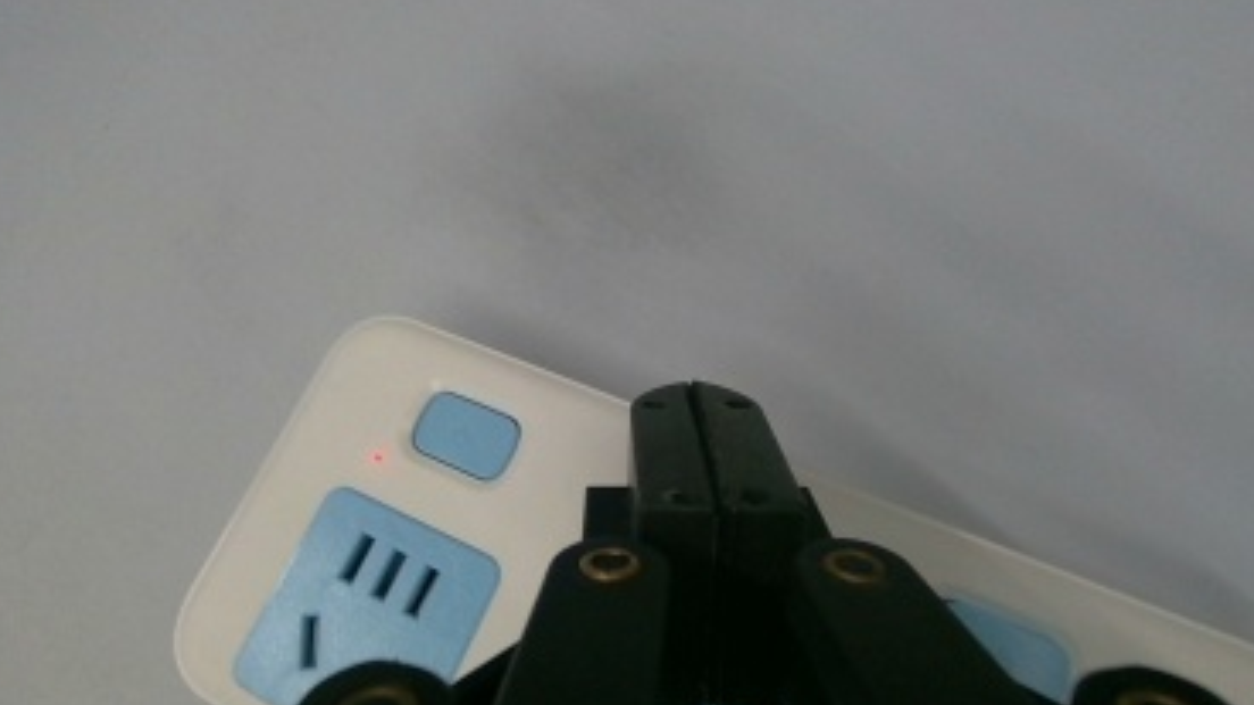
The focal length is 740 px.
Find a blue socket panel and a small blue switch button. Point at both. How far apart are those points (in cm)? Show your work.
Blue socket panel: pixel (369, 611), depth ≈ 11.5 cm
Small blue switch button: pixel (465, 437), depth ≈ 12.2 cm
Gap in the image plane ≈ 3.0 cm
Depth gap = 12.2 - 11.5 = 0.7 cm
Distance = √(gap in the image plane² + depth gap²) = √(3.0² + 0.7²) = 3.1 cm
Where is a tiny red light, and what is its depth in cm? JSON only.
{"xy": [376, 458], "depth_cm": 12.3}
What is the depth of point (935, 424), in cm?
13.7
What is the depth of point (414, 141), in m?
0.183
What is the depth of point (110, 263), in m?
0.188
